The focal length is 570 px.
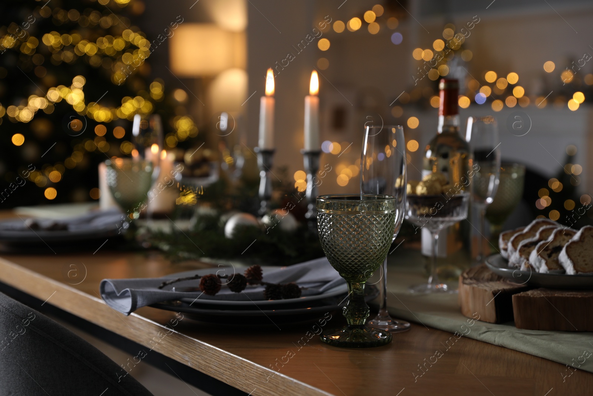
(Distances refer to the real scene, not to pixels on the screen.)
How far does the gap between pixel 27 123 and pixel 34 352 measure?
10.8 ft

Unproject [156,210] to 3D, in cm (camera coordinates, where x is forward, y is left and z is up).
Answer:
(156, 38, -4)

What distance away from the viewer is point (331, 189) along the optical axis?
403cm

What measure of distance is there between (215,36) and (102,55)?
769 millimetres

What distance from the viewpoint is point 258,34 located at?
3996mm

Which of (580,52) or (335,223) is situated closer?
(335,223)

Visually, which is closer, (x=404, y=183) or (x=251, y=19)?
(x=404, y=183)

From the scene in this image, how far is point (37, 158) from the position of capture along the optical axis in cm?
351

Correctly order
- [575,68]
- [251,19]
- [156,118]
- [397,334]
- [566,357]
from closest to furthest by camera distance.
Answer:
[566,357] < [397,334] < [156,118] < [575,68] < [251,19]

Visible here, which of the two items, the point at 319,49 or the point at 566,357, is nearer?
the point at 566,357

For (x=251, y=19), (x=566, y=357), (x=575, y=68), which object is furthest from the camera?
(x=251, y=19)

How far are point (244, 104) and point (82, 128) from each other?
3.80ft

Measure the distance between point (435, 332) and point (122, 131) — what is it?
3456mm

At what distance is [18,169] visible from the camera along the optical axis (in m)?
3.48

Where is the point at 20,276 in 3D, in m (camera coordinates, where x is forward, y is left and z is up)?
(1.01, 0.49, -0.14)

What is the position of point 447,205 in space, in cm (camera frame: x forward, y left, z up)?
(81, -21, -1)

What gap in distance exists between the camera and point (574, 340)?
1.95 feet

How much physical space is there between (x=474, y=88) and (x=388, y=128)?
3.12 metres

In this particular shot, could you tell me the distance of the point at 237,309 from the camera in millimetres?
671

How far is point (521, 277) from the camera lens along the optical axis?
2.26ft

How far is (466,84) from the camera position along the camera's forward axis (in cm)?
360

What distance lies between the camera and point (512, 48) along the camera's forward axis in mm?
3637

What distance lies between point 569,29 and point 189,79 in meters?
2.88
